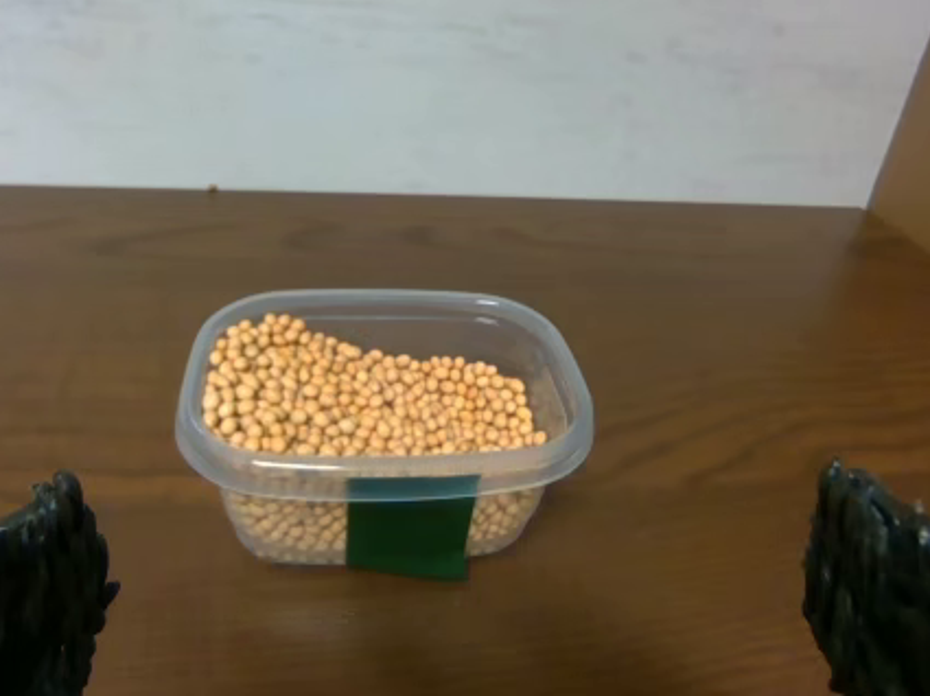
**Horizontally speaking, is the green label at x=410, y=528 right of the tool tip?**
No

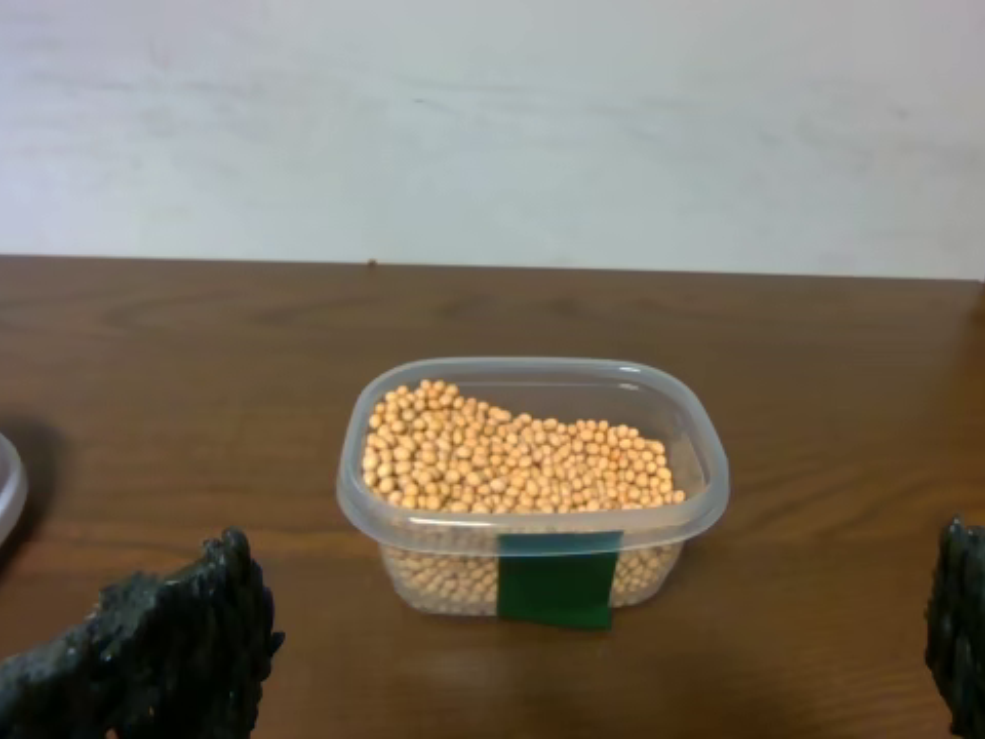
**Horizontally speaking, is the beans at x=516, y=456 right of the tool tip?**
No

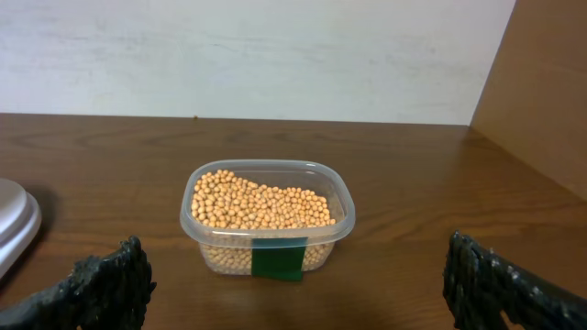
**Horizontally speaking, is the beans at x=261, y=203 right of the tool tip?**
No

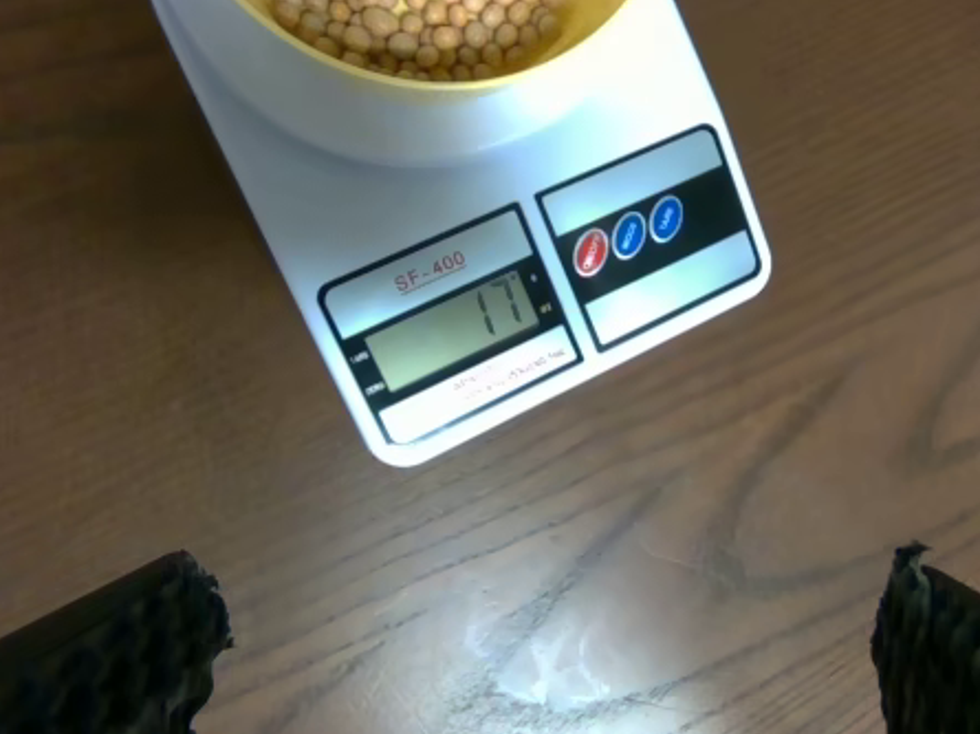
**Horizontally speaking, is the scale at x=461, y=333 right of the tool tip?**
No

